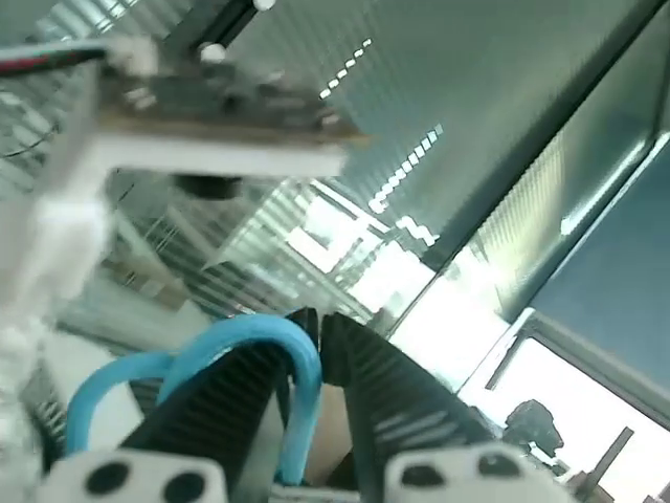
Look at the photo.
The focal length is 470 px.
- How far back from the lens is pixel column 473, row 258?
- 1.82 m.
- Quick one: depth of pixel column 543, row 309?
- 2.63 m.
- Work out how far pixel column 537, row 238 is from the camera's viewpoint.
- 2.17 m.
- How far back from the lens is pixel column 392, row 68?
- 1.02 m.
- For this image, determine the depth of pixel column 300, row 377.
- 0.12 m.
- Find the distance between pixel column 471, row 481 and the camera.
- 0.08 m.
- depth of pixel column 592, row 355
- 2.44 m.
